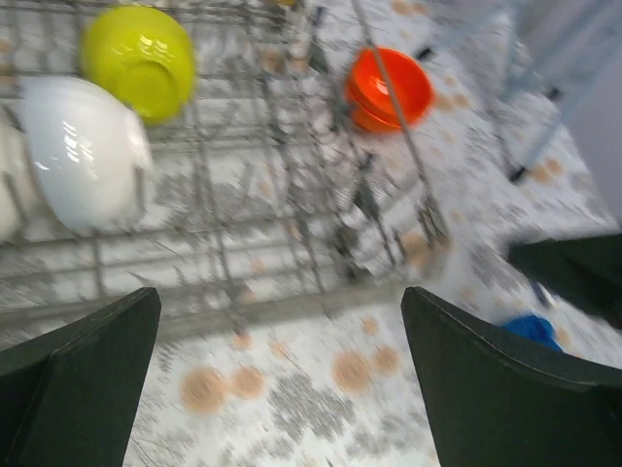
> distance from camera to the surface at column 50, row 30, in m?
0.466 meters from the camera.
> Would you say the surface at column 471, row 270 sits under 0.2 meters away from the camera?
No
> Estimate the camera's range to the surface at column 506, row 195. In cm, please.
Roughly 60.3 centimeters from the viewpoint.
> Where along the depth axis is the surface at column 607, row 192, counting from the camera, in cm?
Roughly 67.6 centimeters.
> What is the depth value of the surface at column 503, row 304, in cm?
Its depth is about 51.9 centimeters.
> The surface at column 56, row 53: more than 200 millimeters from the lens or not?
Yes
